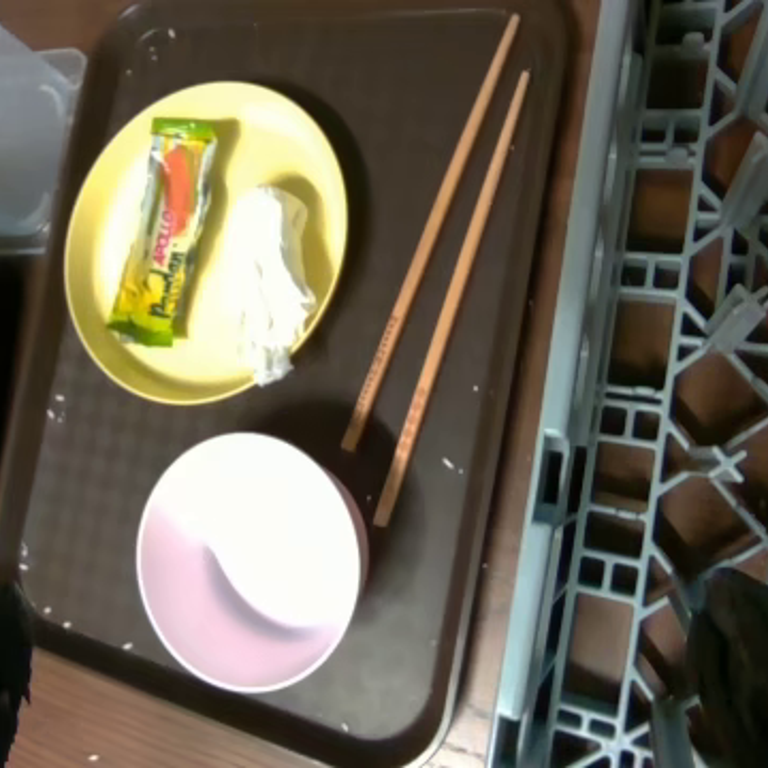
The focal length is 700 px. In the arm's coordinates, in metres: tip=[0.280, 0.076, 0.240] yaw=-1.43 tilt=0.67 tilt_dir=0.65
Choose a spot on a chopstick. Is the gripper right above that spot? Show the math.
Chopstick: at (515, 107)
Where the gripper would land: (513, 545)
Error right in the picture ≈ -0.005 m
Error up in the picture ≈ 0.205 m
Picture right, in the arm's axes = (cos(yaw), sin(yaw)) = (cos(-1.43), sin(-1.43)) = (0.140, -0.990)
Picture up, in the arm's axes = (-sin(yaw), cos(yaw)) = (0.990, 0.140)
Move = error right * picture right + error up * picture up = -0.005 * (0.140, -0.990) + 0.205 * (0.990, 0.140) = (0.202, 0.034) m
Goal = tip + move = (0.280, 0.076) + (0.202, 0.034) = (0.482, 0.110) m
Length of the move = sqrt(0.202^2 + 0.034^2) = 0.205 m
Lined up (within 0.02 m)? 0.205 >= 0.02, so no
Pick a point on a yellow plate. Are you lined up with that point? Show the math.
Yellow plate: at (274, 141)
Where the gripper would land: (513, 545)
Error right in the picture ≈ -0.139 m
Error up in the picture ≈ 0.211 m
Picture right, in the arm's axes = (cos(yaw), sin(yaw)) = (cos(-1.43), sin(-1.43)) = (0.140, -0.990)
Picture up, in the arm's axes = (-sin(yaw), cos(yaw)) = (0.990, 0.140)
Move = error right * picture right + error up * picture up = -0.139 * (0.140, -0.990) + 0.211 * (0.990, 0.140) = (0.189, 0.167) m
Goal = tip + move = (0.280, 0.076) + (0.189, 0.167) = (0.469, 0.243) m
Length of the move = sqrt(0.189^2 + 0.167^2) = 0.252 m
Lined up (within 0.02 m)? 0.252 >= 0.02, so no
